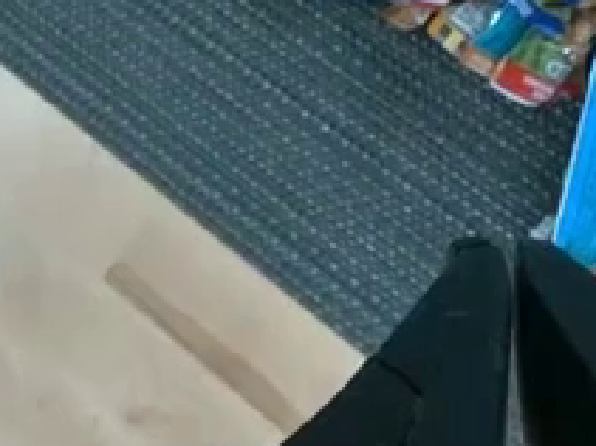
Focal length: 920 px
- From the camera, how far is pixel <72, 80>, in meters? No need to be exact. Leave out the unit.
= 0.42
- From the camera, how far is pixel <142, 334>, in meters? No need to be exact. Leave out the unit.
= 0.39
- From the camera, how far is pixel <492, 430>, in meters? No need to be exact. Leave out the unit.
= 0.06
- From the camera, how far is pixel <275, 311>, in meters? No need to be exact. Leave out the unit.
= 0.38
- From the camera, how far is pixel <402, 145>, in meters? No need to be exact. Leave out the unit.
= 0.37
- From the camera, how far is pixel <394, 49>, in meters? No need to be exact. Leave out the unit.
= 0.37
